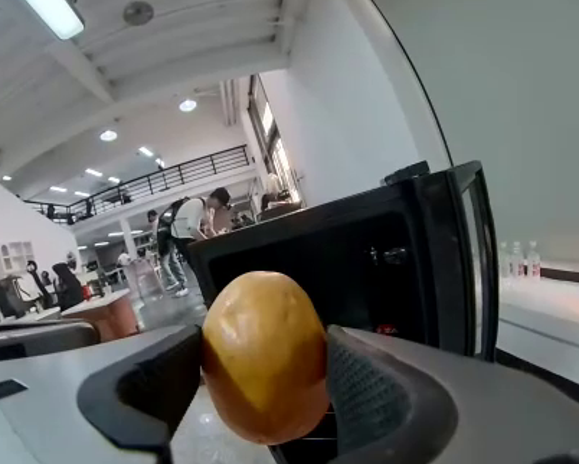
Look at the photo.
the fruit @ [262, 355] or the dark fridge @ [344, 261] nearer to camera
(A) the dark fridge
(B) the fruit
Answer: (B)
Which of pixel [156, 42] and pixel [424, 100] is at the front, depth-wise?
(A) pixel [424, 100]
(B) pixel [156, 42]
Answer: (A)
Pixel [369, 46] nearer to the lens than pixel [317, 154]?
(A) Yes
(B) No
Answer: (A)
